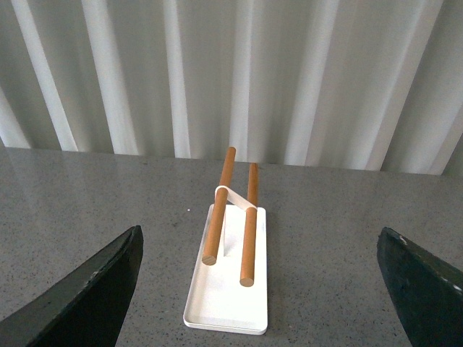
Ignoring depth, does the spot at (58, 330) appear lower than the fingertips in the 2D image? Yes.
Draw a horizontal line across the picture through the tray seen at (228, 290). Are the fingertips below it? No.
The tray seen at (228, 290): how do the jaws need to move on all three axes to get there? 1.3 cm left, 26.2 cm down and 18.8 cm forward.
